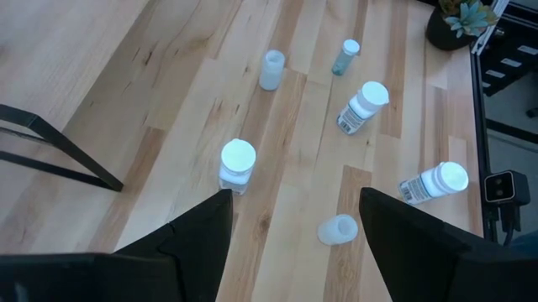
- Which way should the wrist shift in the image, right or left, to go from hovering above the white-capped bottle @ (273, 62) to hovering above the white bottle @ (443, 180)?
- Right.
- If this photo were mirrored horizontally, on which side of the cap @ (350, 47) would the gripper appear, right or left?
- Right.
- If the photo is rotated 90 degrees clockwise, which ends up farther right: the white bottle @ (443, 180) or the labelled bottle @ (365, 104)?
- The labelled bottle.
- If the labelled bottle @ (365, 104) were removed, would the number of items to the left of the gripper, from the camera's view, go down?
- No.
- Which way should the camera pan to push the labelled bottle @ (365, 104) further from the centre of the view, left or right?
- Left.
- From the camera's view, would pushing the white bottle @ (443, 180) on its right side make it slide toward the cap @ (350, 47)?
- Yes.
